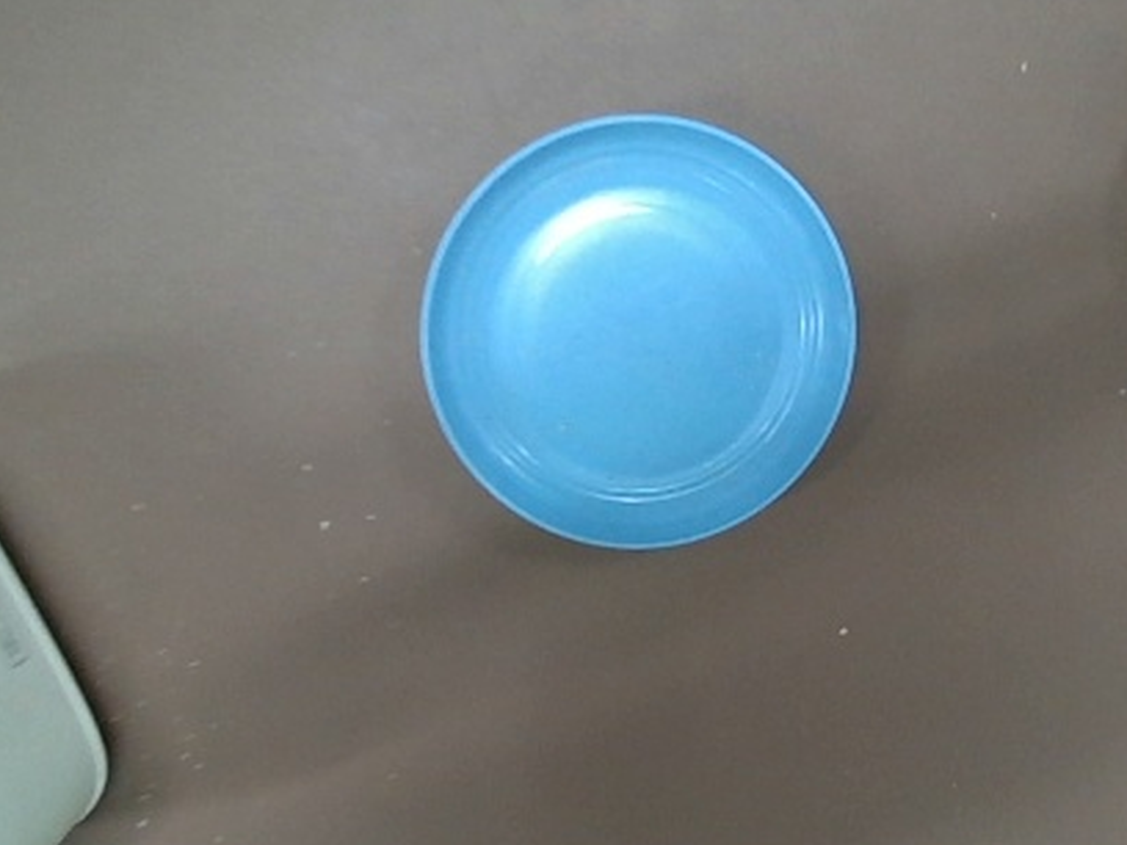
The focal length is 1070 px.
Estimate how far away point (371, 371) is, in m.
0.51
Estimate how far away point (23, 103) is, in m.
0.47
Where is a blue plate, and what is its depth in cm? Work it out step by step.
Position in the image: (639, 313)
Opposite edges: (639, 117), (639, 548)
Span in the image = 548 - 117 = 431 px
Physical span ≈ 19.9 cm
Depth = focal length · physical span / span in the image = 1070 · 19.9 / 431 = 49.4 cm
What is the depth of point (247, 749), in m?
0.56
